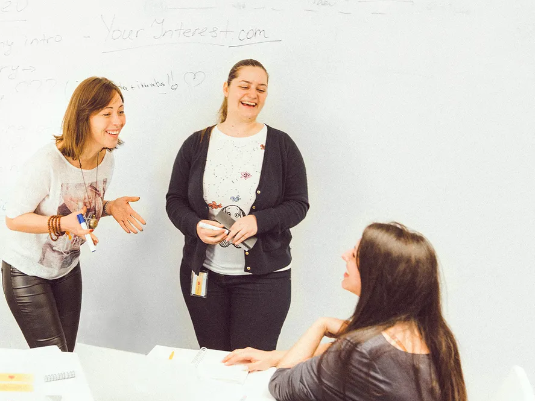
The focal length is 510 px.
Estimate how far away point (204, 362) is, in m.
1.522
